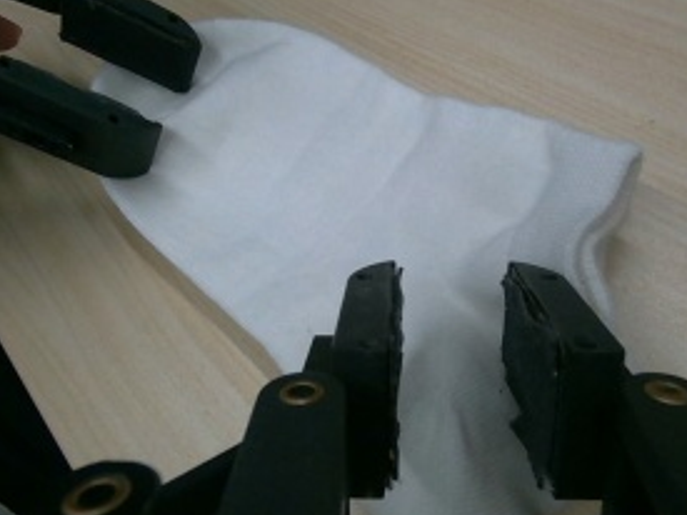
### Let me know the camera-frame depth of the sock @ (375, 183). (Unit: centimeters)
Around 15.0 centimeters

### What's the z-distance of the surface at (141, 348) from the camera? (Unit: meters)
Around 0.155 meters

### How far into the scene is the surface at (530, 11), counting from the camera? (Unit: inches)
Around 6.4 inches

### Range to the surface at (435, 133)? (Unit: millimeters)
Around 144 millimeters

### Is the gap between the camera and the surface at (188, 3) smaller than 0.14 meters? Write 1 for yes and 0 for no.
0

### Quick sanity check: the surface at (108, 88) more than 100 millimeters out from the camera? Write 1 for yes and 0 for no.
1

